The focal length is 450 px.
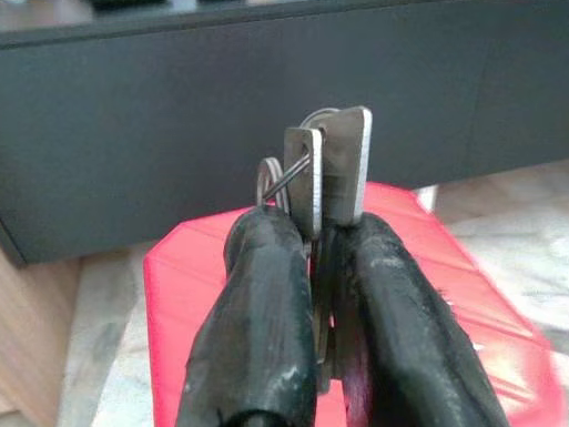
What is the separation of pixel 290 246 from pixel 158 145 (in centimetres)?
61.4

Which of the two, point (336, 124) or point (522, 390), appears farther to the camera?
point (522, 390)

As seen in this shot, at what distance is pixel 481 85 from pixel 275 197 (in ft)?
2.426

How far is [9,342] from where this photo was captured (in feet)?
2.166

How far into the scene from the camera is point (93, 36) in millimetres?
550

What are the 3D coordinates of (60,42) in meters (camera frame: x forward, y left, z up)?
(0.546, 0.266, 0.203)

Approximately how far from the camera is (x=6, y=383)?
62.9 cm

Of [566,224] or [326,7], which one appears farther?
[566,224]

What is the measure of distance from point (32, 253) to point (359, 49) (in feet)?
1.899

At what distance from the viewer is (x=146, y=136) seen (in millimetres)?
637

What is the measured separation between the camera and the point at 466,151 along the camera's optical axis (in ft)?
2.615

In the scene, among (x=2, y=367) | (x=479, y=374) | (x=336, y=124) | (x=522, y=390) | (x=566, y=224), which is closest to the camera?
(x=479, y=374)

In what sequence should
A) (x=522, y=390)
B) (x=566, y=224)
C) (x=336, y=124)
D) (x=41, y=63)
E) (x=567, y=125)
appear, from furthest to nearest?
(x=566, y=224) → (x=567, y=125) → (x=41, y=63) → (x=522, y=390) → (x=336, y=124)

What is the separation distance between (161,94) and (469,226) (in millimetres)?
775

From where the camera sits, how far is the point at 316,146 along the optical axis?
0.085 m

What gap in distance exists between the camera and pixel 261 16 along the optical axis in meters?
0.581

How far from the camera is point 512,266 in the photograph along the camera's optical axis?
3.092 ft

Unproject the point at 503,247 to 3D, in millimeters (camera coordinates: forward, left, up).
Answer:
(989, -496, -78)

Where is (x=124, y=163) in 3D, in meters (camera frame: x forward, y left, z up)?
(0.651, 0.229, 0.071)

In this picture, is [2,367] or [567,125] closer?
[2,367]

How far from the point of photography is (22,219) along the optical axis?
0.659 m

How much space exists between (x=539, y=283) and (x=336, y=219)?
980 millimetres

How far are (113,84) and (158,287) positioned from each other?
34.0 cm
